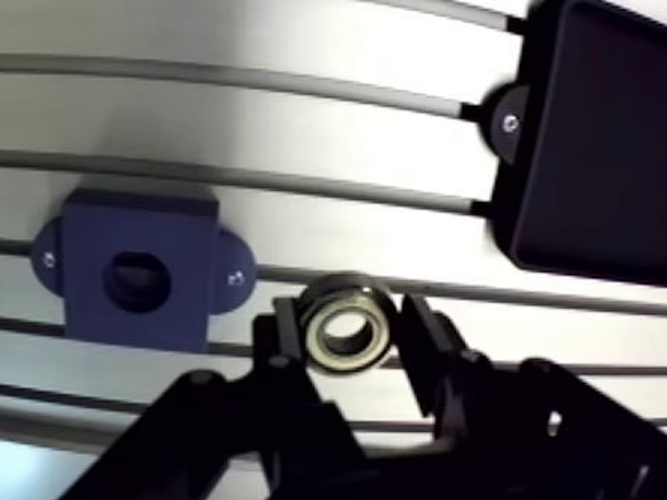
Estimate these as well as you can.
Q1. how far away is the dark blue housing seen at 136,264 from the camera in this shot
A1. 0.278 m

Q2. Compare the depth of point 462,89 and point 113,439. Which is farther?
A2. point 113,439

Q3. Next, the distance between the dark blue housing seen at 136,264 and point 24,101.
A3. 0.101 m

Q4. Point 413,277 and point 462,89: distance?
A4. 0.105 m

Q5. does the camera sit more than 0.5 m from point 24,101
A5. no

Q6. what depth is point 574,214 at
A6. 0.313 m

